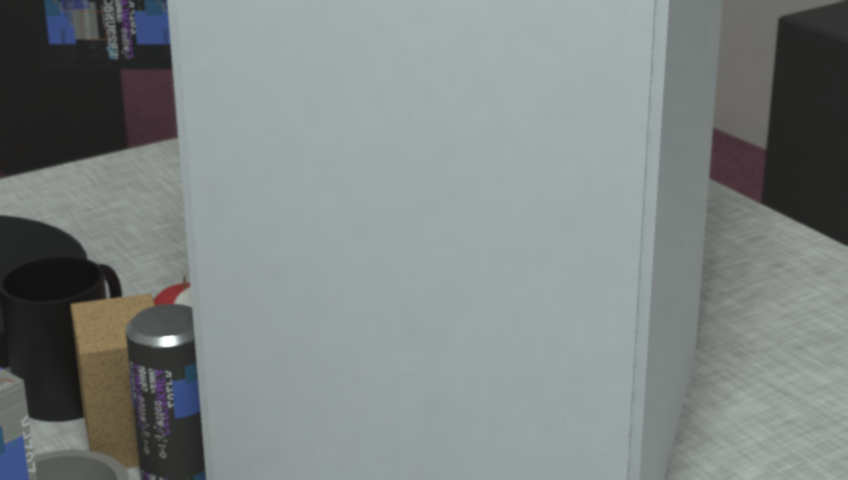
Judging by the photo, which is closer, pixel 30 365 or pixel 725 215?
pixel 30 365

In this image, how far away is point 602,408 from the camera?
3.009ft

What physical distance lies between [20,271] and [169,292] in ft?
0.37

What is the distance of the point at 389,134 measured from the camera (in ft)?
2.88

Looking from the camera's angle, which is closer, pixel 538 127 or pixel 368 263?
pixel 538 127

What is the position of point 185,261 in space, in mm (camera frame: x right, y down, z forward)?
(-210, 19, 1399)

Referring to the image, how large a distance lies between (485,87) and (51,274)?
47.4 centimetres

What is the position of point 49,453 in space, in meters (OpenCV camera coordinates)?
(-0.256, 0.146, 1.085)

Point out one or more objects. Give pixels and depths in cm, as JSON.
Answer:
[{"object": "mug", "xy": [50, 328], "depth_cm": 113.1}]

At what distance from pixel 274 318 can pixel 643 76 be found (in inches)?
10.83

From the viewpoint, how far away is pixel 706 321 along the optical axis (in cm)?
129.4

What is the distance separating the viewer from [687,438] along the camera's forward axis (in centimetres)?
113.9

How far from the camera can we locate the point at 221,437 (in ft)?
3.29

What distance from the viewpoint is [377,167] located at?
0.89 m

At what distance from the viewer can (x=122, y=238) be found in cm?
144.2

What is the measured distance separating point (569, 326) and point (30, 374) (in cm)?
44.8

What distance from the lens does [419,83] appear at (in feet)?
2.83

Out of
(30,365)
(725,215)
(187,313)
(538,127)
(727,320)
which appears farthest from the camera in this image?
(725,215)
